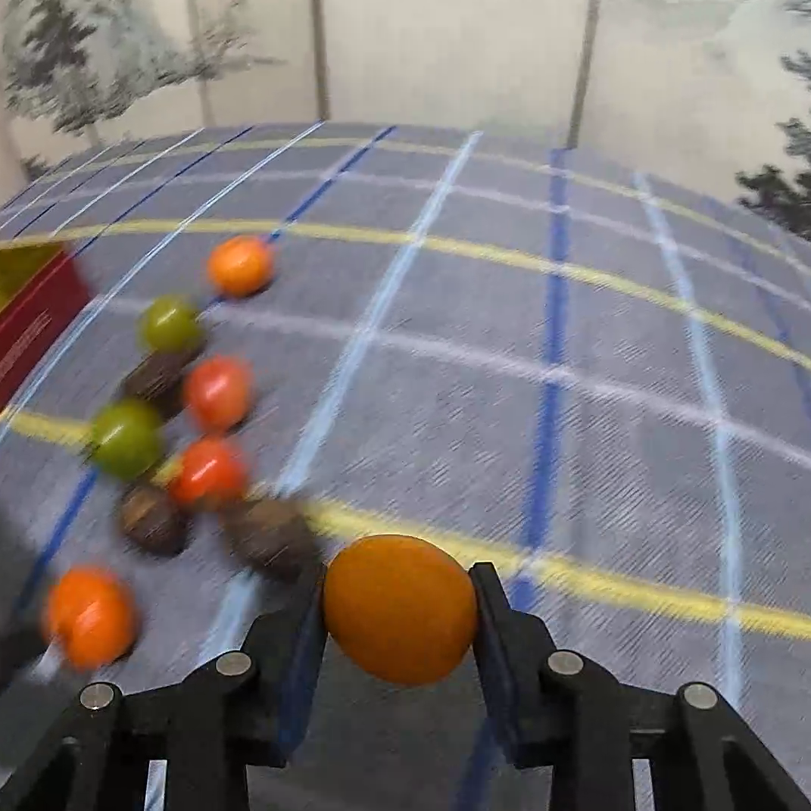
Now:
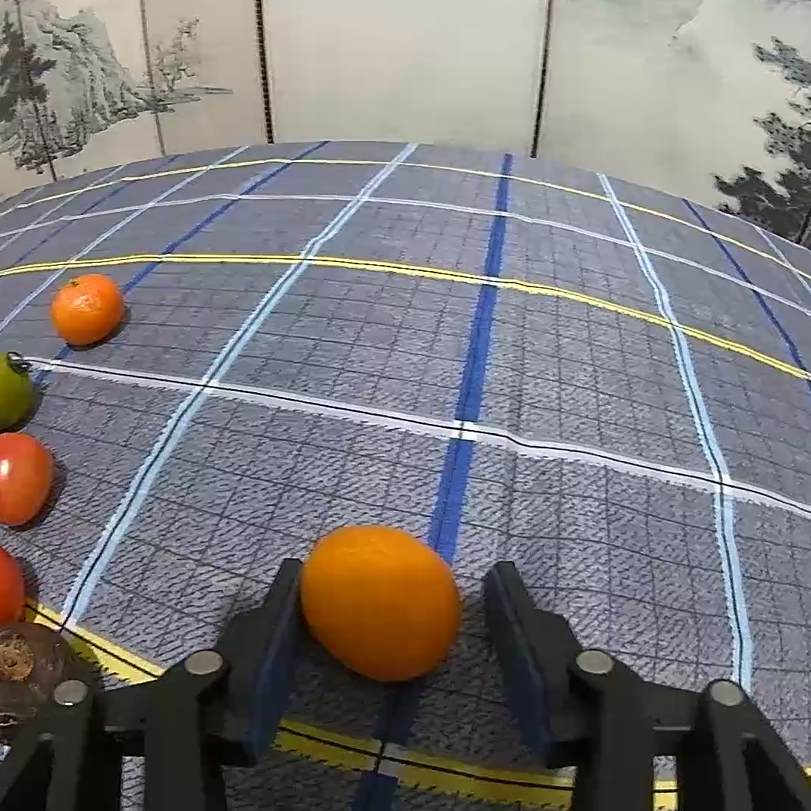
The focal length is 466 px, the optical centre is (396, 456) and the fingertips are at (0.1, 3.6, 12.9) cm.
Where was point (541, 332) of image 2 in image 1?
[597, 308]
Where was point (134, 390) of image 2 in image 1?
[301, 332]
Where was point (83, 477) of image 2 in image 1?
[273, 395]
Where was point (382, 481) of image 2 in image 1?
[503, 401]
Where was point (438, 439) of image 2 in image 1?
[535, 377]
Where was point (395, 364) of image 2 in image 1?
[501, 324]
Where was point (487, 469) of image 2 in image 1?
[568, 397]
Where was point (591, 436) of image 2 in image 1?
[633, 383]
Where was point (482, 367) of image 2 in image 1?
[559, 331]
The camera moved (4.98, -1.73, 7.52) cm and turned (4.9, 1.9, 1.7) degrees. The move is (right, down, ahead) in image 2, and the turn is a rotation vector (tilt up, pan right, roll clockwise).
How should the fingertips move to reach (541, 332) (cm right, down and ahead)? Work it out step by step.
Same point in image 1: (597, 308)
Lens distortion: too large to triangulate
Depth by eye ≈ 20.0 cm
Right of the camera ≈ 6.7 cm
Down from the camera ≈ -5.7 cm
From the fingertips = (right, down, depth) - fingertips = (6.7, -5.7, 20.0) - (0.1, 3.6, 12.9) = (6.6, -9.3, 7.1) cm
Between the fingers? no
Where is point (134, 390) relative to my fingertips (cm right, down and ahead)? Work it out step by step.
Same point in image 1: (301, 332)
Lens distortion: too large to triangulate
Depth by eye ≈ 17.7 cm
Right of the camera ≈ -11.3 cm
Down from the camera ≈ -2.9 cm
From the fingertips = (right, down, depth) - fingertips = (-11.3, -2.9, 17.7) - (0.1, 3.6, 12.9) = (-11.4, -6.5, 4.8) cm
Between the fingers? no
